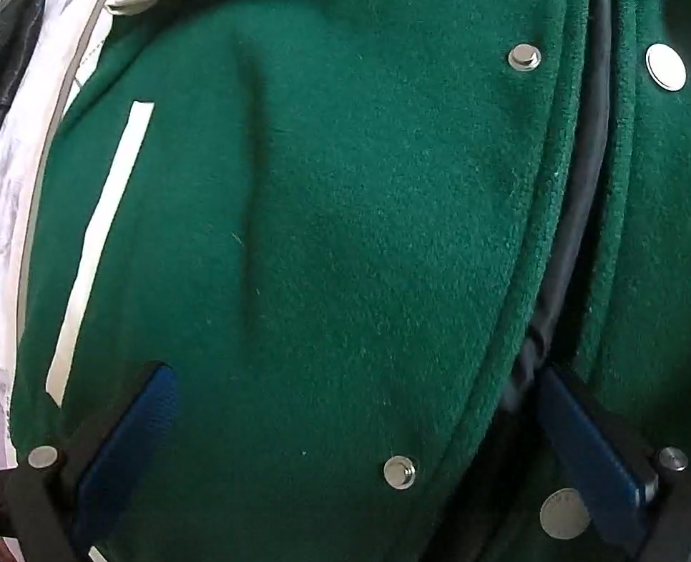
Estimate the distance that separates the spot at [468, 349] and the spot at [401, 185]. Give it in mm. Leave out the unit.
Answer: 52
How far into the scene is the spot at [468, 349], counting from the camera in mm? Leave out the unit.
Answer: 111
What's the 3D distance the spot at [307, 4] to the spot at [127, 125] in mm? Leave out the unit.
Answer: 122
What's the length of the vector from the spot at [195, 394] to the spot at [612, 216] in mm? Leave out the unit.
Answer: 153
Okay, the spot at [438, 144] versus the spot at [307, 4]: which one's closer to the camera?
Answer: spot at [438, 144]
Depth of the spot at [127, 125] minus depth of the spot at [612, 216] in mm? Leave out the unit.
Answer: 106
Guess how far the spot at [401, 185] is from the lens. Give it in mm. Leave out the unit.
Answer: 129
Please report the distance between the lens and the spot at [195, 394]. Give it in mm. Leave out the unit.
Answer: 156
